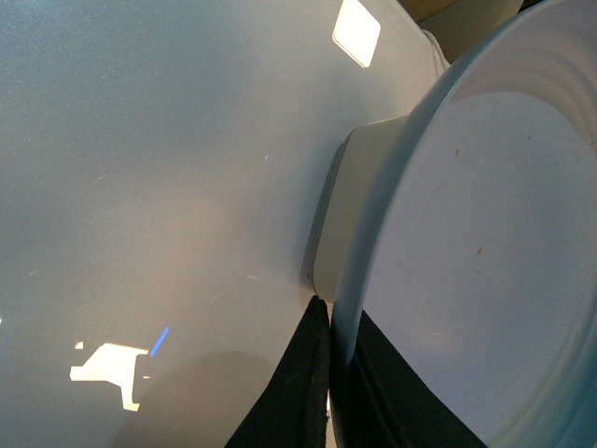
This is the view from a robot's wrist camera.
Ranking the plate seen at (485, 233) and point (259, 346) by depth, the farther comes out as point (259, 346).
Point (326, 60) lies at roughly 47.9 cm from the camera.
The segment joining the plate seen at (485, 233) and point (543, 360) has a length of 8.2 cm.
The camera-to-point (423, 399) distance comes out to 6.7 cm.
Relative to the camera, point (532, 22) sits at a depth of 10.2 cm.
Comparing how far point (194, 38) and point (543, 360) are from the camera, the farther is point (194, 38).
